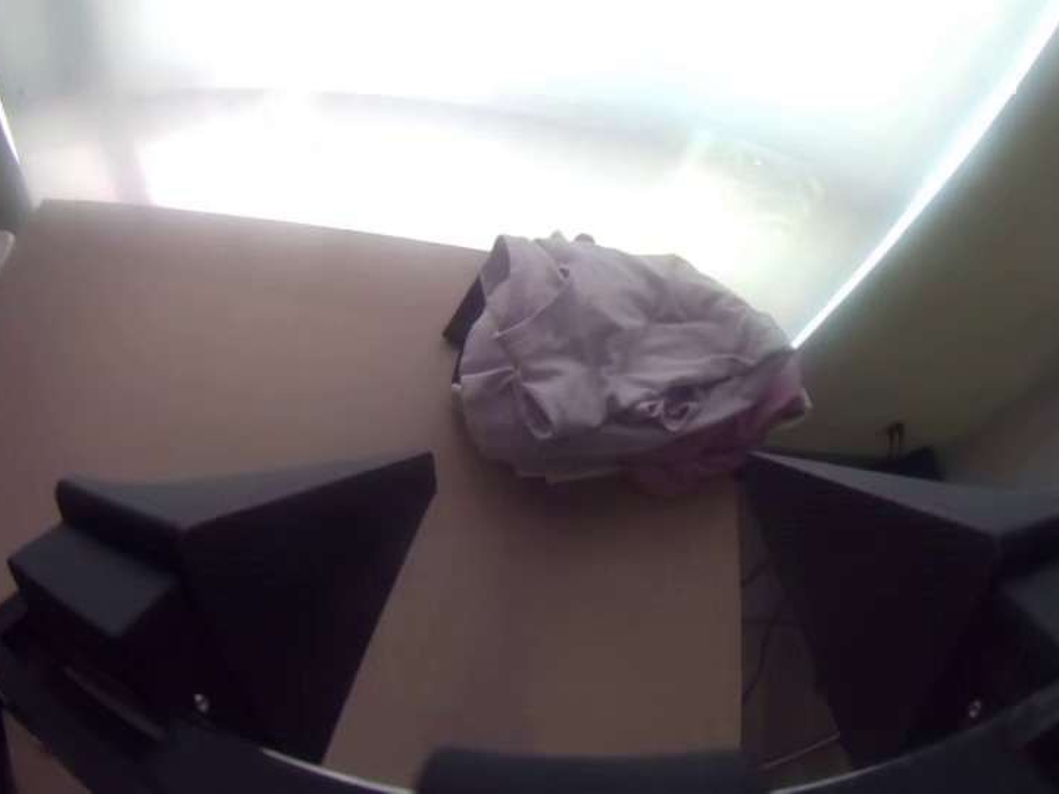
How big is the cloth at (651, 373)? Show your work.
Actual size ≈ 29.0 cm
Edge pixels: (465, 340), (765, 393)
Size in pixels = √((765 - 465)² + (393 - 340)²) = 305 px
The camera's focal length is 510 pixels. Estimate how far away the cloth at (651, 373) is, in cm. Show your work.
Depth = focal length · actual size / size in pixels = 510 · 29.0 / 305 = 48.5 cm
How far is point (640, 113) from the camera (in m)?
0.590
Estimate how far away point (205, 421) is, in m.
0.407
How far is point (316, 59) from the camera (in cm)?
51.0
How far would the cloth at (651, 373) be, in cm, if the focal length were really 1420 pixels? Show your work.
Depth = focal length · actual size / size in pixels = 1420 · 29.0 / 305 = 135.0 cm
